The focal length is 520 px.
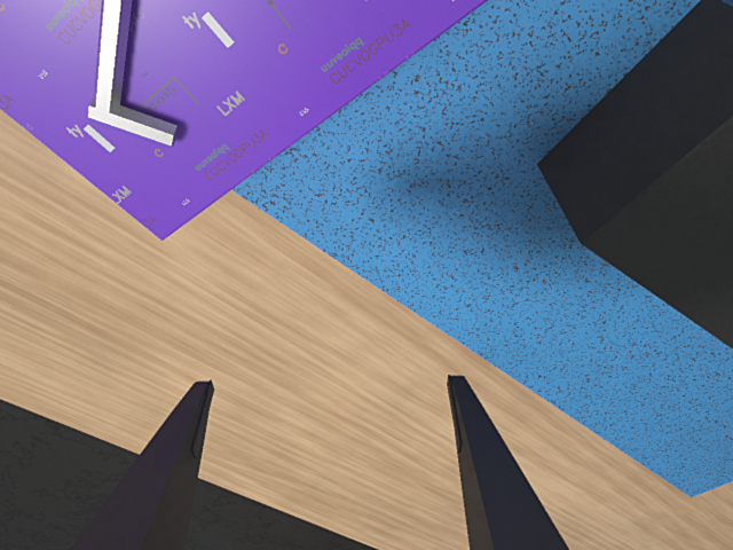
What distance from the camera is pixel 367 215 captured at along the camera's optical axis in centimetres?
23.3

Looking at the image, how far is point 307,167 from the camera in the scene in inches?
8.57

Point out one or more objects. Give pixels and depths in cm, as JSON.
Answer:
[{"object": "hex key", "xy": [113, 78], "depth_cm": 13.8}, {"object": "box", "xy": [662, 171], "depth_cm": 15.8}]

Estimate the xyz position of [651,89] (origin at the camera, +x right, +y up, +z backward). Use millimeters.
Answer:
(98, 63, -178)

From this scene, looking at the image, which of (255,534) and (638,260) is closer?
(638,260)

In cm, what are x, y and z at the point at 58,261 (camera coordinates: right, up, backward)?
(-14.8, 0.6, -25.0)

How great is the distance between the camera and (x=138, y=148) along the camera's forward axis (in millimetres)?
157

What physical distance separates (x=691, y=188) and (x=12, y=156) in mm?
254

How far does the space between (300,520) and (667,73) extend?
236.9 cm

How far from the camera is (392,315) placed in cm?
27.5

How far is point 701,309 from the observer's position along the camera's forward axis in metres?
0.19

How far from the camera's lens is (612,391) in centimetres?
31.5

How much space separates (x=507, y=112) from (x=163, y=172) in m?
0.13

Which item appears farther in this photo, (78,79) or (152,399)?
(152,399)

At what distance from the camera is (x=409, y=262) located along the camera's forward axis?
0.822 ft

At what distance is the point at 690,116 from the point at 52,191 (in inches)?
9.65

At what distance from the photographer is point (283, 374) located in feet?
1.00

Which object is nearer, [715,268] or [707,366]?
[715,268]
